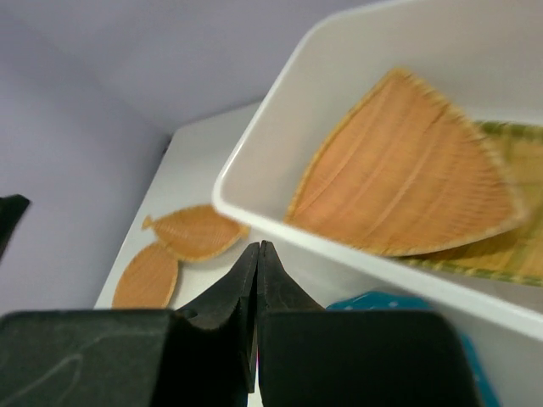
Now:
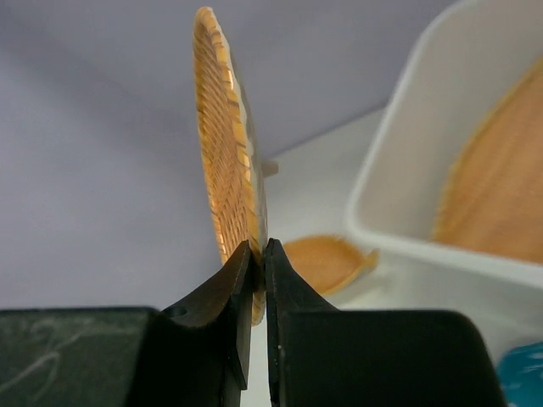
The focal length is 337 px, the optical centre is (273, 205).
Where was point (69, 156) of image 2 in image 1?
out of view
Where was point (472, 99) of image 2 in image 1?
[341, 100]
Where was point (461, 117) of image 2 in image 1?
[330, 114]
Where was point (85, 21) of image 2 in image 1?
out of view
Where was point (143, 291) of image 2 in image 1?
[32, 248]
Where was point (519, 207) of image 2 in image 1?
[353, 195]
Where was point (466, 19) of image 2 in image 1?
[338, 31]
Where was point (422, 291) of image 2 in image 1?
[286, 259]
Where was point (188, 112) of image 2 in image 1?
[96, 65]
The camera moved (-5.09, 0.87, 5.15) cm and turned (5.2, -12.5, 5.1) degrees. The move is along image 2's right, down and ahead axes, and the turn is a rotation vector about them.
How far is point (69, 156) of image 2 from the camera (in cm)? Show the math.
Same point in image 1: out of view, so can't triangulate
Estimated depth ≈ 66.8 cm
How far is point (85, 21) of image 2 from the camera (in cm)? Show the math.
Same point in image 1: out of view, so can't triangulate
Estimated depth ≈ 66.2 cm
